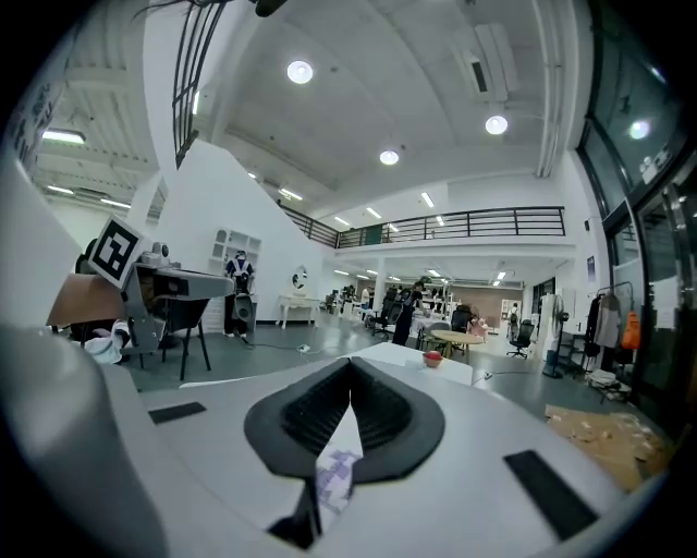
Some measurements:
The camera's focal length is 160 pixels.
Q1. is the surface at x=353, y=436 behind the surface at x=449, y=376 depth-wise
A1. No.

Q2. Please report the distance between the lens and the surface at x=343, y=428.
A2. Maybe 364 millimetres.

Q3. How far is the surface at x=343, y=428 located from the surface at x=449, y=376?
A3. About 721 millimetres, straight-line.

